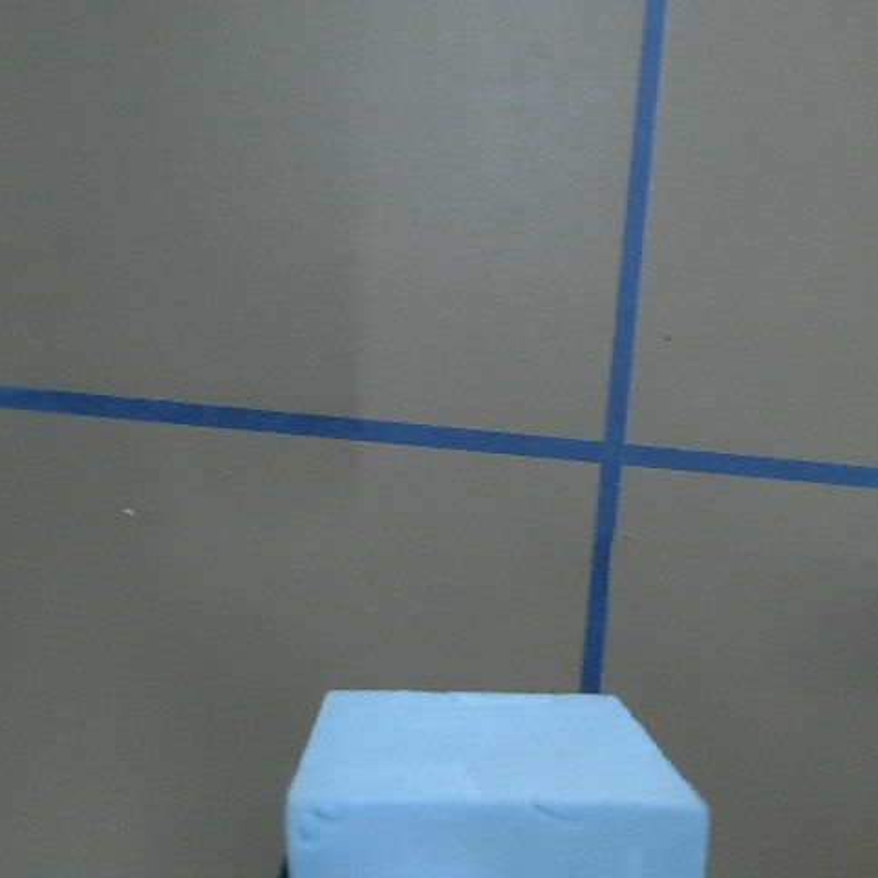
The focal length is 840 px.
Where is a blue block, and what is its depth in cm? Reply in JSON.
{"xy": [417, 785], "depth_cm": 12.0}
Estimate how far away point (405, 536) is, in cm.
38.0
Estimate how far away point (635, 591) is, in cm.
39.1
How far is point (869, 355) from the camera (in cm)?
41.0
